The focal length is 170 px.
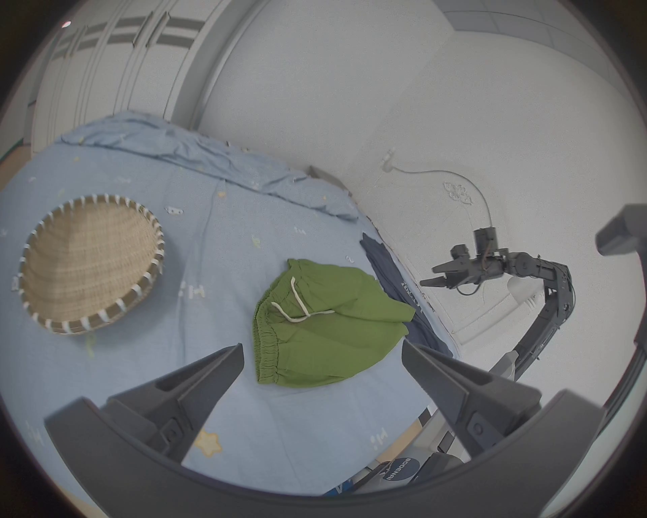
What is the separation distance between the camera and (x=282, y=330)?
278 millimetres

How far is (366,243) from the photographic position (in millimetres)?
886

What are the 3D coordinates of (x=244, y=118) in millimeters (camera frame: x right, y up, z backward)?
(-676, 1201, -1165)

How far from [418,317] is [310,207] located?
0.700 m

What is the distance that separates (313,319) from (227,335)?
177mm

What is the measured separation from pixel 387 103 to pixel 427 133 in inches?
29.12

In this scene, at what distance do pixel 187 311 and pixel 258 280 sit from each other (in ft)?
0.542

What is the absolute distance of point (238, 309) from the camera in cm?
30.1

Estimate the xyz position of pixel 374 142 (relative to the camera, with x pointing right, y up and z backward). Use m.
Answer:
(0.510, 1.159, -1.499)

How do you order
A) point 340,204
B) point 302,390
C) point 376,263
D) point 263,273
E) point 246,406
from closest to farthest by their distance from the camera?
1. point 246,406
2. point 302,390
3. point 263,273
4. point 376,263
5. point 340,204

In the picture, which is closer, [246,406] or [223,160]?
[246,406]

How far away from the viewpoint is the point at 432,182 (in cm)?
96.7

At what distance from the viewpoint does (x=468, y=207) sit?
2.551ft

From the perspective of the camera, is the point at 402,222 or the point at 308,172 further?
the point at 308,172

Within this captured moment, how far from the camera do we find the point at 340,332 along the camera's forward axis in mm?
391

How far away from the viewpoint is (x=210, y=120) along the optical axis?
42.03 inches

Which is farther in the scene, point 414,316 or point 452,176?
point 452,176

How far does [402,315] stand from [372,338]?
178 mm

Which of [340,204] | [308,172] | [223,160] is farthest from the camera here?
[308,172]

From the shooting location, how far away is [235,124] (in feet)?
3.848

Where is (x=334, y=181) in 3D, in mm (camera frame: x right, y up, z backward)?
(117, 801, -1710)

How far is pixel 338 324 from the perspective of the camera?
406 mm

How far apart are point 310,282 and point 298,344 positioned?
0.536 feet
